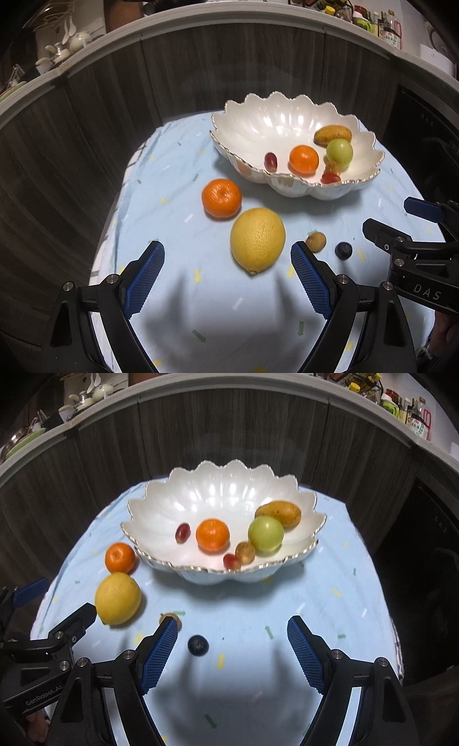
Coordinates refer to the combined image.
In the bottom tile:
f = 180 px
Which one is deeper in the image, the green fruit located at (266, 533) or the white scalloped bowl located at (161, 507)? the white scalloped bowl
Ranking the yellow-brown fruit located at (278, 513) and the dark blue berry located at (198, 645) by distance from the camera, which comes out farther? the yellow-brown fruit
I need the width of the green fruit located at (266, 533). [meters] about 0.046 m
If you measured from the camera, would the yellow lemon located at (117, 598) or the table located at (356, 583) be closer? the yellow lemon
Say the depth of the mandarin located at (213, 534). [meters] about 0.221 m
